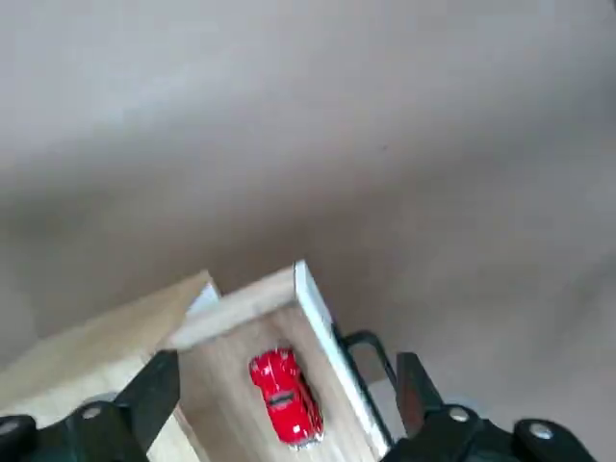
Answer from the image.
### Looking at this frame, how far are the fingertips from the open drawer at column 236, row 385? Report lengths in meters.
About 0.258m.

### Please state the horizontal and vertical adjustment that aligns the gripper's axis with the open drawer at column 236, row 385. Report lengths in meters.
Left 0.071m; down 0.131m.

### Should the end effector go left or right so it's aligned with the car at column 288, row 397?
Left.

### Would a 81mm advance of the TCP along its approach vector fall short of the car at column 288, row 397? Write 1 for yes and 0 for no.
1

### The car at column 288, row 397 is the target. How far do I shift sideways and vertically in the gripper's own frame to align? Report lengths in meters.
Left 0.016m; down 0.129m.

